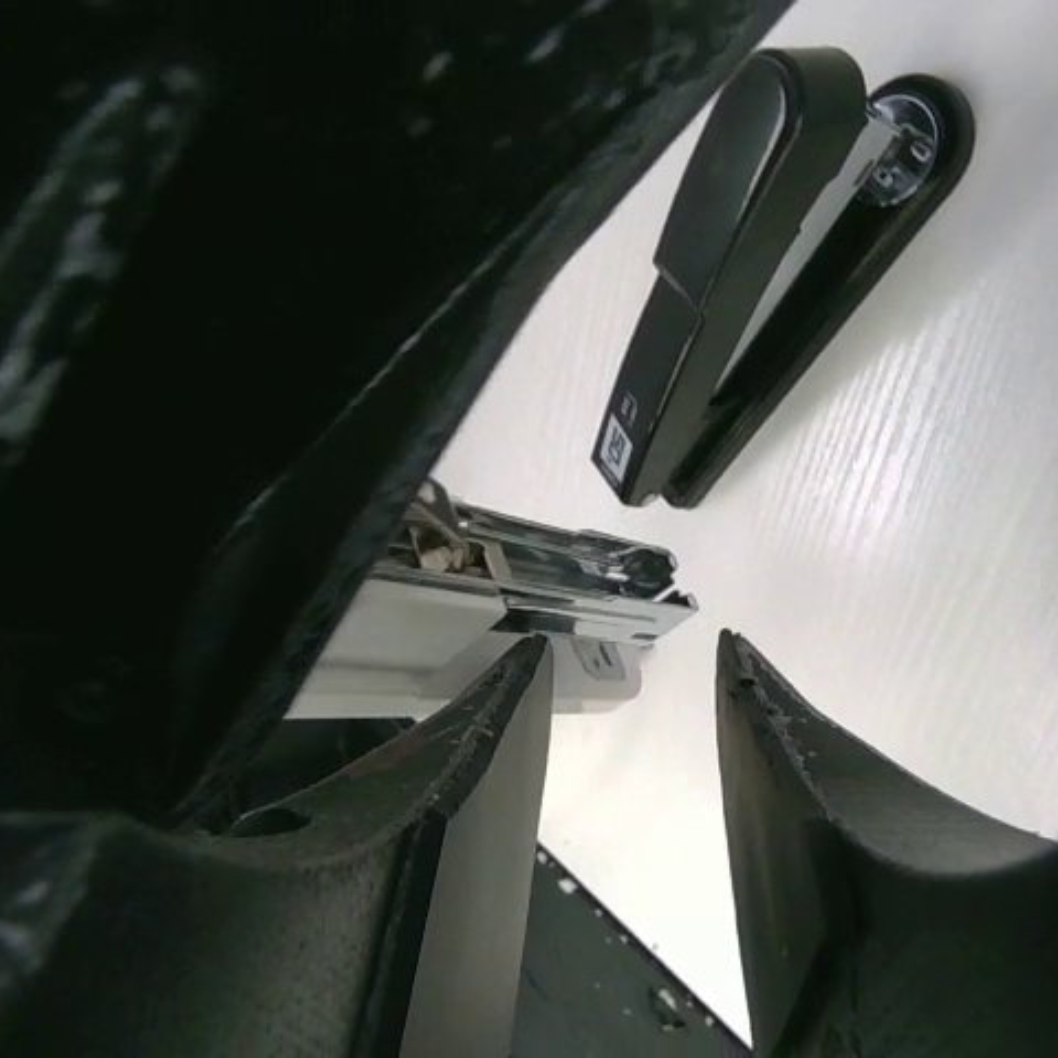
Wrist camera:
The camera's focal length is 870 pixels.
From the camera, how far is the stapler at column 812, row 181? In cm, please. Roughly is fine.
21 centimetres
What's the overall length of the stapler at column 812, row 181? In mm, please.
132 millimetres
